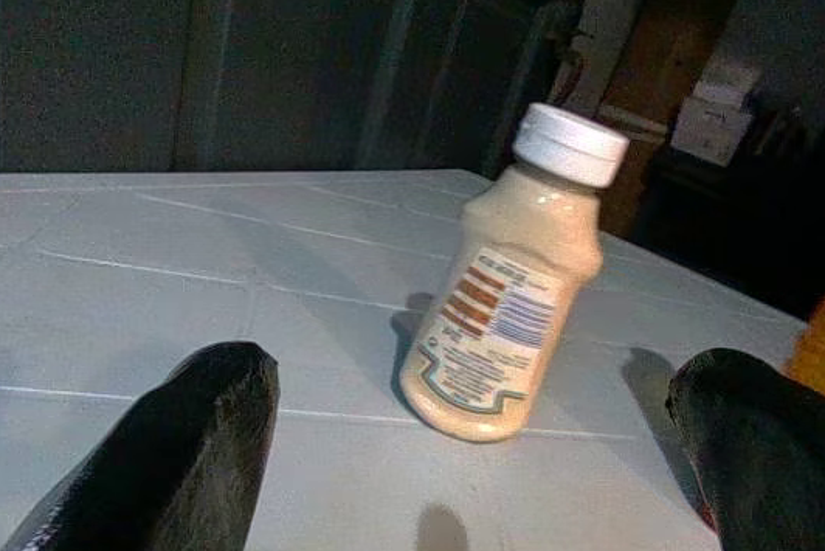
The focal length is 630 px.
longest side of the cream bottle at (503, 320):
13.3 cm
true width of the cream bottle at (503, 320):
4.9 cm
